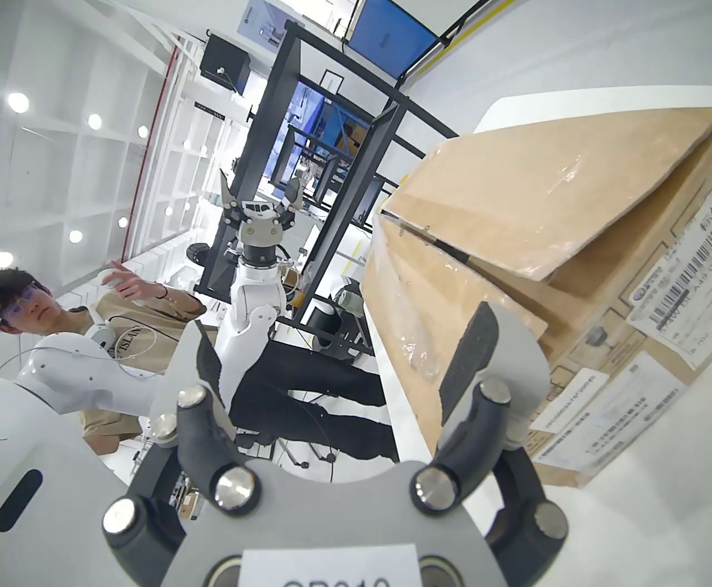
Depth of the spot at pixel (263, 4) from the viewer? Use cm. Depth: 260.6cm.
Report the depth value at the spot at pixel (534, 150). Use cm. It's roughly 18.7cm from the lens.
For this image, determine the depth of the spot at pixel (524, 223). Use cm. About 16.1cm from the camera.
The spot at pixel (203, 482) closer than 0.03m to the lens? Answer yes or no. no
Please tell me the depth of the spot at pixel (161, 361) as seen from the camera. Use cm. Close to 83.1cm.
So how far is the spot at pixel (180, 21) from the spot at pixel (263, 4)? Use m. It comes to 0.951m.
